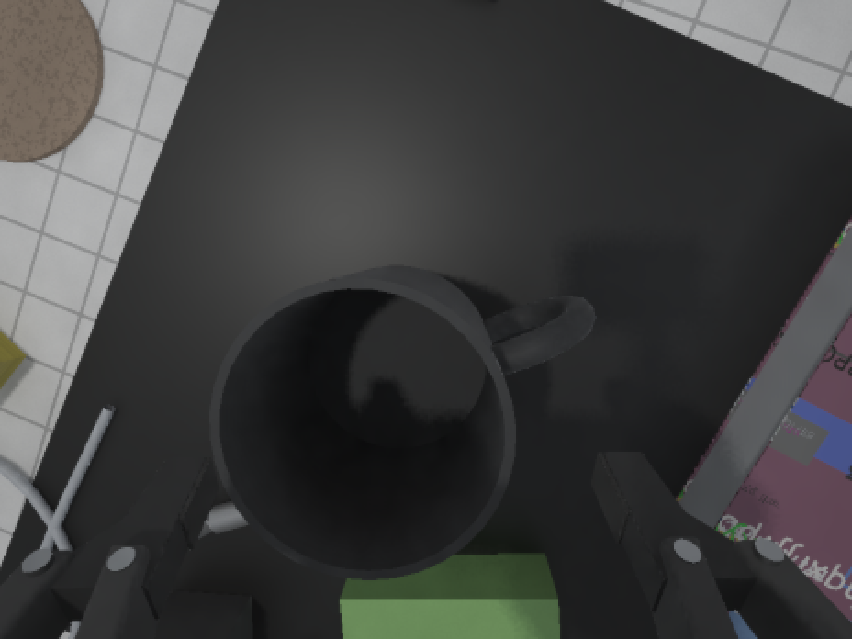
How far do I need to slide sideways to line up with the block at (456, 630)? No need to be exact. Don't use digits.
right by two centimetres

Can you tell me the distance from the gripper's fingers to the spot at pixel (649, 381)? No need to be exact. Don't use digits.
fifteen centimetres

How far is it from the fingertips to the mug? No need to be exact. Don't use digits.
twelve centimetres

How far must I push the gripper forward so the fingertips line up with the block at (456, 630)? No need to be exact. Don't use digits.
three centimetres

